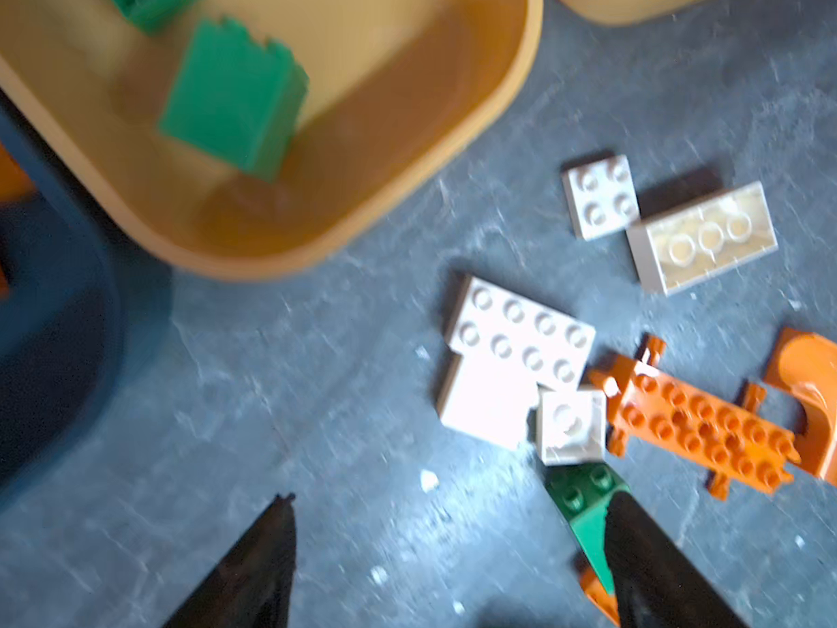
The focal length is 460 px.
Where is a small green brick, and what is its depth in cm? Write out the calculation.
Pixel: (240, 86)
Edge pixels: (214, 155), (260, 45)
Span in pixels = √((260 − 214)² + (155 − 45)²) = 119 px
Real span ≈ 3.8 cm
Distance = focal length × real span / span in pixels = 460 × 3.8 / 119 = 14.7 cm
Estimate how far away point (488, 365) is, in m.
0.213
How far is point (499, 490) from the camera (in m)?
0.232
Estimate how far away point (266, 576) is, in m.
0.079
